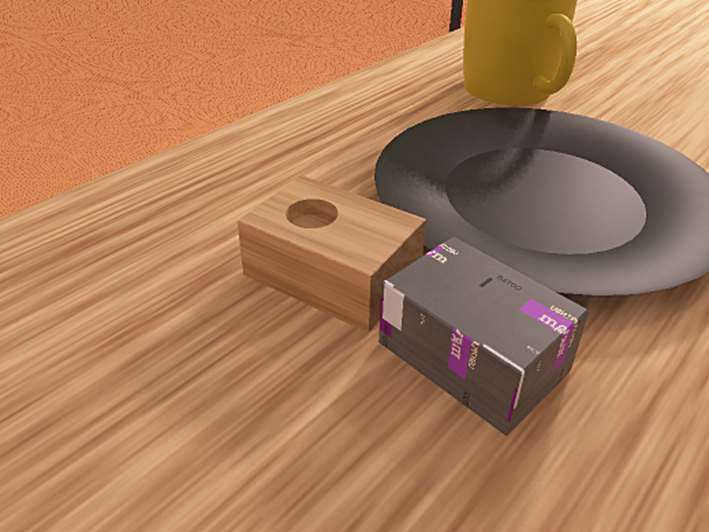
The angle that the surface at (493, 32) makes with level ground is 89 degrees.
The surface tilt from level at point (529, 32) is 89 degrees.
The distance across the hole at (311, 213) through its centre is 3 cm.
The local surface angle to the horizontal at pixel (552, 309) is 0 degrees.
